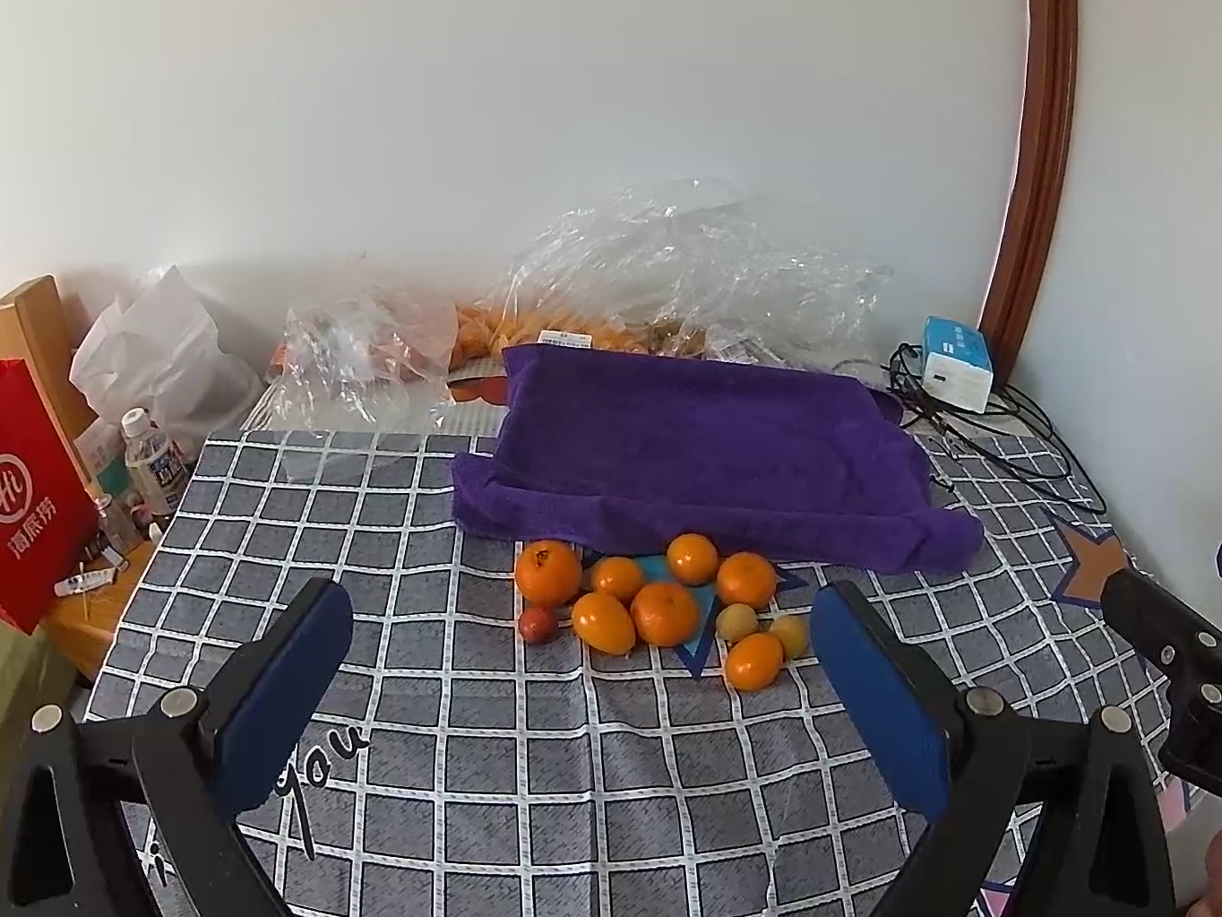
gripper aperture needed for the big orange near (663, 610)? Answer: Roughly 0.038 meters.
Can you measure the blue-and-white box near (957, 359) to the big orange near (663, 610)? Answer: Roughly 0.481 meters.
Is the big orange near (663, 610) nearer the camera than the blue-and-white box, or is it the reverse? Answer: The big orange.
